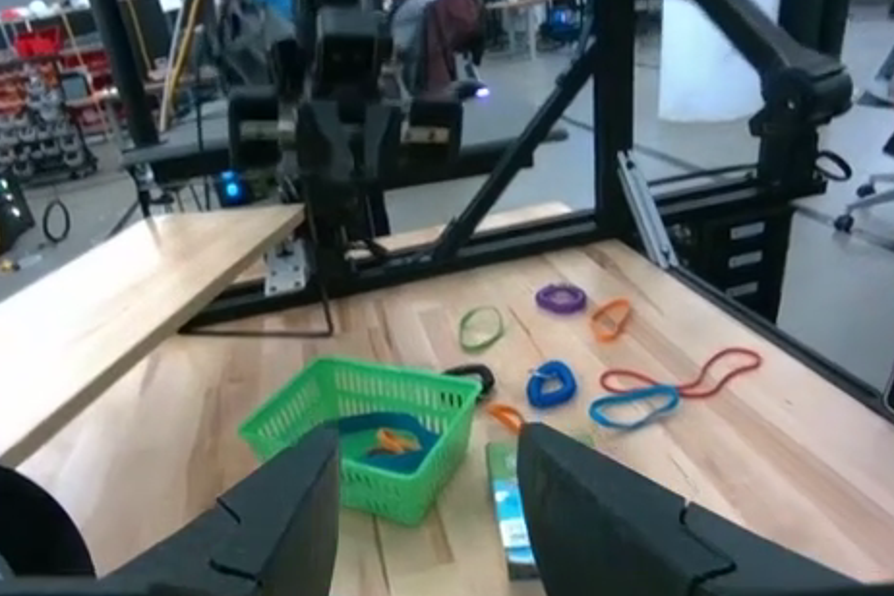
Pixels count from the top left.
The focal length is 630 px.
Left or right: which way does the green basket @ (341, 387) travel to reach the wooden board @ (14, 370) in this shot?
left
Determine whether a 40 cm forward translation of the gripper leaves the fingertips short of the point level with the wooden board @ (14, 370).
No
